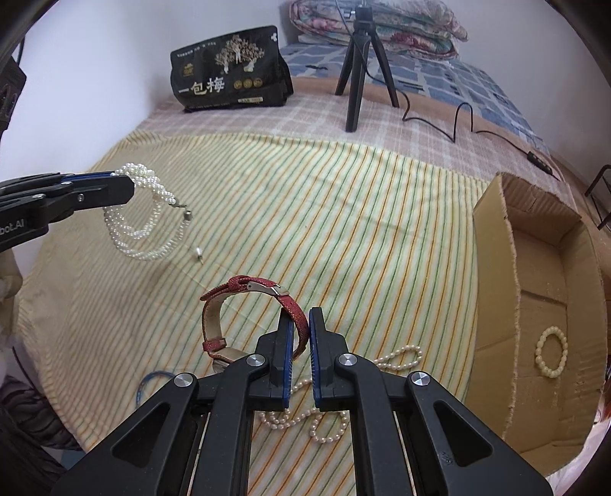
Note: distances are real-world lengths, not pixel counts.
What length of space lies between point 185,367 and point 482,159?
0.438m

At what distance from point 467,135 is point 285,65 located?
32.7cm

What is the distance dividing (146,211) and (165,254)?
0.270ft

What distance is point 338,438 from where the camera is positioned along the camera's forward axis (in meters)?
0.122

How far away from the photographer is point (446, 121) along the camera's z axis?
0.300 metres

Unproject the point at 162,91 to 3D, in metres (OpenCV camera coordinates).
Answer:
(-0.352, -0.414, 0.413)

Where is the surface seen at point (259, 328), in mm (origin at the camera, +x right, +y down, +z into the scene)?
(-31, 56, 168)

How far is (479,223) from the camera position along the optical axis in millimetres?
178

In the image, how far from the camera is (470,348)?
14.0cm

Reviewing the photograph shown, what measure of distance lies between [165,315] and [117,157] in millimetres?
374

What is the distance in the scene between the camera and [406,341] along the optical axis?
0.499ft

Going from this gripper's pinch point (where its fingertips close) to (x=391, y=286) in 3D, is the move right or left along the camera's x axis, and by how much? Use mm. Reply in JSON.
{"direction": "right", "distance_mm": 69}

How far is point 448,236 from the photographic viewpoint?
7.48 inches

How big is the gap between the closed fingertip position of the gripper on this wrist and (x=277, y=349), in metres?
0.046

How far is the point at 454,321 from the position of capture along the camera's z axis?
15.3cm

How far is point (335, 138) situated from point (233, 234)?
179 millimetres

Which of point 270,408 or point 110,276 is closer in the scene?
point 270,408

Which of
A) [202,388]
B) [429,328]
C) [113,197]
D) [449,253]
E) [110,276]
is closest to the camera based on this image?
[202,388]

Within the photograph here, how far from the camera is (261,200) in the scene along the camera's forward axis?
0.230 metres

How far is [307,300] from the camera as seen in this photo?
0.176 metres

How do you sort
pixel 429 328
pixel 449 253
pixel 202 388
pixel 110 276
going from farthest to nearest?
pixel 110 276, pixel 449 253, pixel 429 328, pixel 202 388

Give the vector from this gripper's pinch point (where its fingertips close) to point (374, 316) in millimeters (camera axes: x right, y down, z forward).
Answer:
(53, 10, 34)

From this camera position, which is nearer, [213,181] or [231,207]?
[231,207]

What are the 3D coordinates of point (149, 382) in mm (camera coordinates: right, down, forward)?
(-131, 111, 150)

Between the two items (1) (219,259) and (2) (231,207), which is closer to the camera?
(1) (219,259)

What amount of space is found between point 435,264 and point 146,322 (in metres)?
0.263

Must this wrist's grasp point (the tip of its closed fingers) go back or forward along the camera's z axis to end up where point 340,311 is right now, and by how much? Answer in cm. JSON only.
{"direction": "forward", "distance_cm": 4.1}
